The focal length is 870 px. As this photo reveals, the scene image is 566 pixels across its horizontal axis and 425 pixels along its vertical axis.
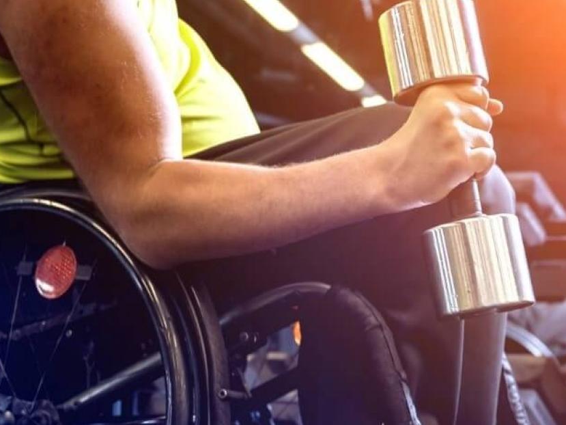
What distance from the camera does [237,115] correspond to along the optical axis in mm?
1228

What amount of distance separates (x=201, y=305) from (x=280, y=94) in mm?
4694

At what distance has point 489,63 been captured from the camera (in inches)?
245

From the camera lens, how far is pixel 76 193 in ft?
3.15

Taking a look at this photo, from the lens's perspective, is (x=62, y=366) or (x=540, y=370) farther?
(x=540, y=370)

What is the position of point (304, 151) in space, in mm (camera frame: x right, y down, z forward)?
(22, -63, 899)

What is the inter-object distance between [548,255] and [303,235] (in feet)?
5.22

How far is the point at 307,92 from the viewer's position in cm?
554

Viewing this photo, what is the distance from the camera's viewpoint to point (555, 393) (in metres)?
1.87

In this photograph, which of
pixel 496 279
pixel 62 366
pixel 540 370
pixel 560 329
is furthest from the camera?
pixel 560 329

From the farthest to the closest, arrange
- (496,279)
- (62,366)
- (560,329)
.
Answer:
(560,329) > (62,366) > (496,279)

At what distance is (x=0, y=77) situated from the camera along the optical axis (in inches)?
38.1

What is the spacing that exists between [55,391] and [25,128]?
1.03ft

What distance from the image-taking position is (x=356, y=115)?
0.91 m

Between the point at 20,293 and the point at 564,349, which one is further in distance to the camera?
the point at 564,349

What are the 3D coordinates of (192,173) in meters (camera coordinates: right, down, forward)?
(-0.08, -0.04, 0.77)

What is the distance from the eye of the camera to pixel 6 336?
1060mm

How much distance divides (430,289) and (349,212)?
137 mm

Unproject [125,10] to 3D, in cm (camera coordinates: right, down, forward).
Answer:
(-15, -19, 84)

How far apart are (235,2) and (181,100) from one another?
3039 millimetres

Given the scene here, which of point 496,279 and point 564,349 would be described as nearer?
point 496,279

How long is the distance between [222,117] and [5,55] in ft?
1.07

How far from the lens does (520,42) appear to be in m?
6.18
